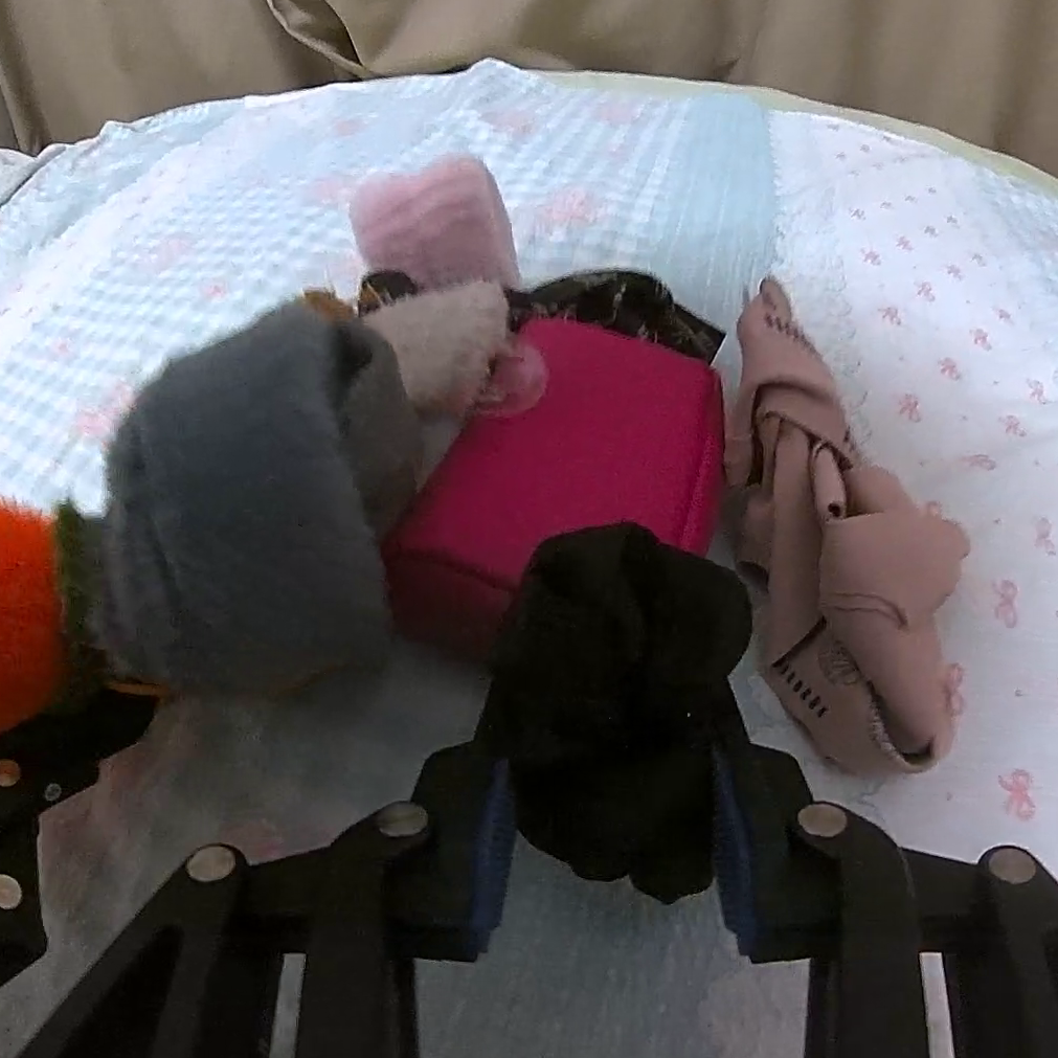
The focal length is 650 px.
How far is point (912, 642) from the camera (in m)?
0.118
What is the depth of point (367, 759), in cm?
12.7
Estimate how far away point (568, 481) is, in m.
0.132
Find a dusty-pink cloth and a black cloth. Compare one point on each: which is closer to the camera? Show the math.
Dusty-pink cloth: pixel (862, 569), depth ~ 12.1 cm
Black cloth: pixel (624, 635), depth ~ 8.6 cm
Depths: 8.6 < 12.1
Closer to the camera: black cloth
